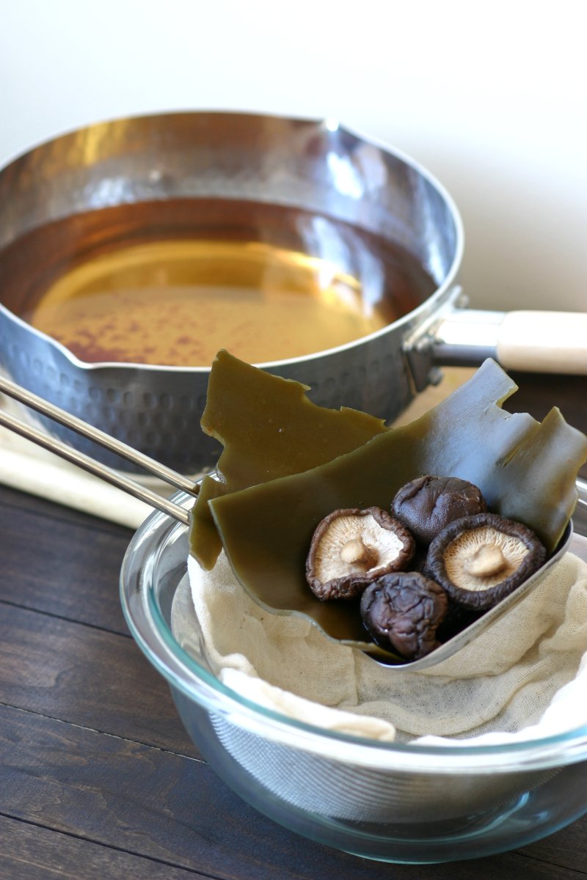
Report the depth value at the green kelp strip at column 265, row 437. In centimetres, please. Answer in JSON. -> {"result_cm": 58.7}
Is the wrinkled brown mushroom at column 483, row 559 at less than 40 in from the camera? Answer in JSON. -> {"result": true}
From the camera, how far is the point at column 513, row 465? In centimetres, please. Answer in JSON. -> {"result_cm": 56.0}
